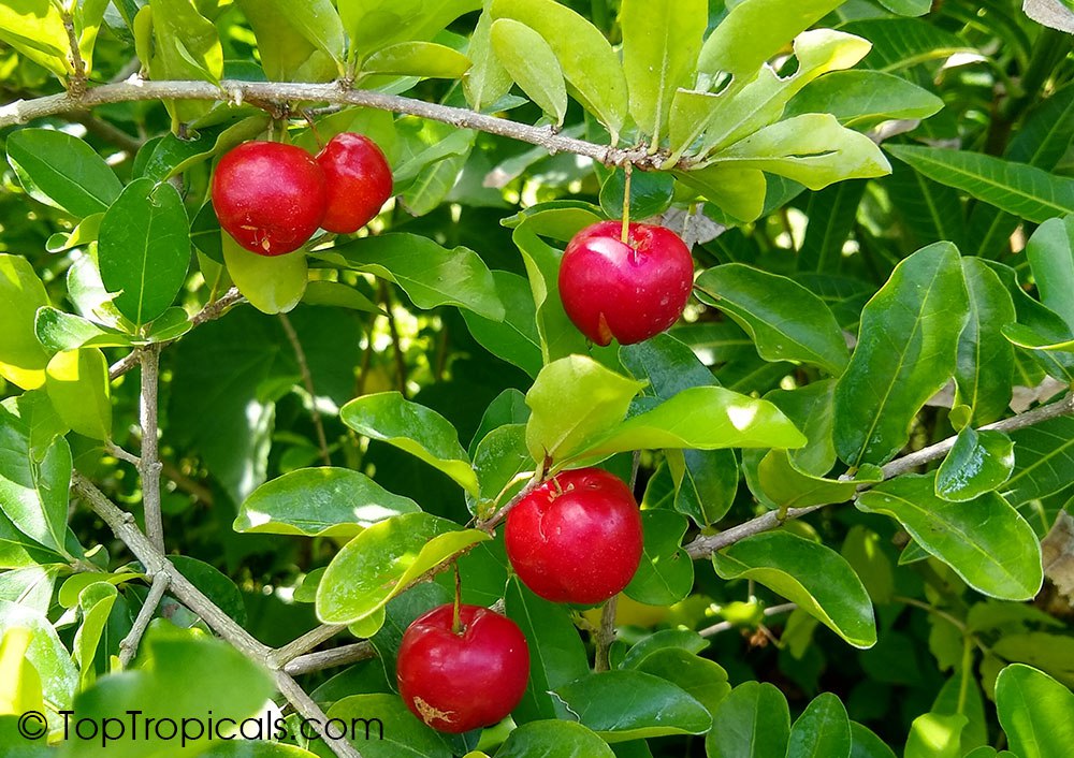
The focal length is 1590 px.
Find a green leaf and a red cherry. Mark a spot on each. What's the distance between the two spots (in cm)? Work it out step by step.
Green leaf: pixel (701, 425), depth: about 22.9 cm
Red cherry: pixel (625, 281), depth: about 25.3 cm
Gap in the image plane: about 2.4 cm
Depth gap = 25.3 - 22.9 = 2.4 cm
Straight-line distance = sqrt(gap in the image plane^2 + depth gap^2) = sqrt(2.4^2 + 2.4^2) = 3.4 cm
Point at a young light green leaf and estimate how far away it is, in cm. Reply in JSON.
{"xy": [901, 354], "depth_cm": 27.5}
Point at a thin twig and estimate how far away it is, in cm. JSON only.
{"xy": [150, 446], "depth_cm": 28.7}
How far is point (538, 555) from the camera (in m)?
0.248
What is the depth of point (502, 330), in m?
0.289
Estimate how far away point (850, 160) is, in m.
0.250
